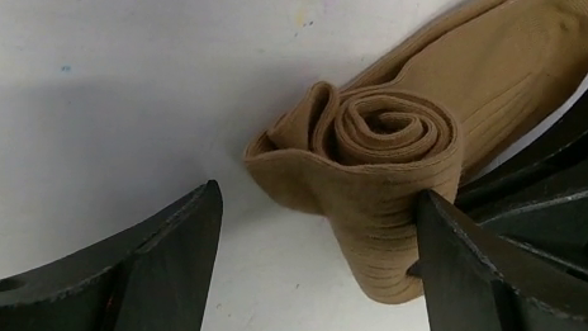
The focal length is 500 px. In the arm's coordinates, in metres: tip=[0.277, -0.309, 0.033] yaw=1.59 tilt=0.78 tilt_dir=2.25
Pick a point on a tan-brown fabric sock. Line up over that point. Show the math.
Tan-brown fabric sock: at (470, 83)
Spot straight below the gripper: (318, 199)
Offset right in the picture ≈ 0.081 m
Offset up in the picture ≈ 0.017 m
Picture right, in the arm's axes = (cos(yaw), sin(yaw)) = (cos(1.59), sin(1.59)) = (-0.019, 1.000)
Picture up, in the arm's axes = (-sin(yaw), cos(yaw)) = (-1.000, -0.019)
Move = offset right · picture right + offset up · picture up = 0.081 · (-0.019, 1.000) + 0.017 · (-1.000, -0.019) = (-0.019, 0.081) m
New position = tip + move = (0.277, -0.309) + (-0.019, 0.081) = (0.258, -0.228) m
Distance to move = √((-0.019)² + 0.081²) = 0.083 m
Already lined up (within 0.02 m)? 0.083 ≥ 0.02, so no
